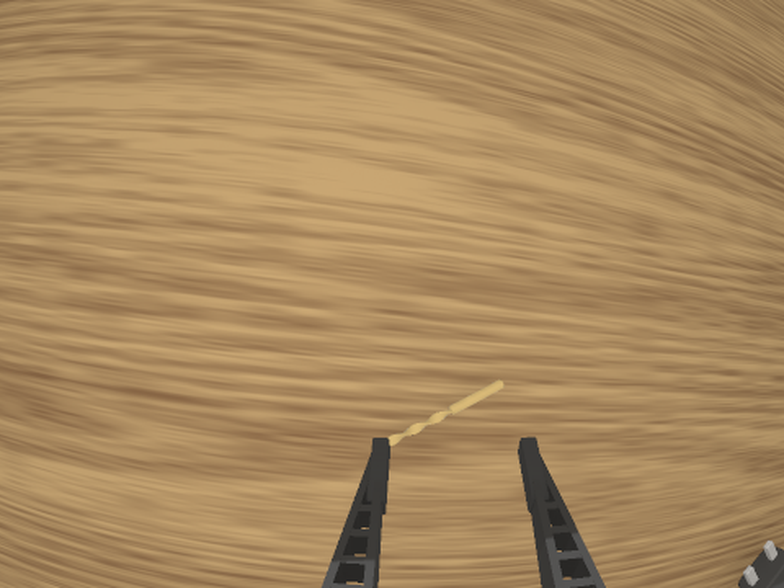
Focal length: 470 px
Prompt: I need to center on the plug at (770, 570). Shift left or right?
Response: right

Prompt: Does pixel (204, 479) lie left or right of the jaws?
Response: left

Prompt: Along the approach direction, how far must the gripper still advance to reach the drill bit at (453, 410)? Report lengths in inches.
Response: approx. 1.5 in

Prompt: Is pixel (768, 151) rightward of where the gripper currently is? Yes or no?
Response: yes

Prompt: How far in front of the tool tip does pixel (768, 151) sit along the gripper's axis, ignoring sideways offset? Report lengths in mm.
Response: approx. 164 mm

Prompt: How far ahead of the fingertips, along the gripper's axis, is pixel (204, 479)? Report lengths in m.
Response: approx. 0.005 m

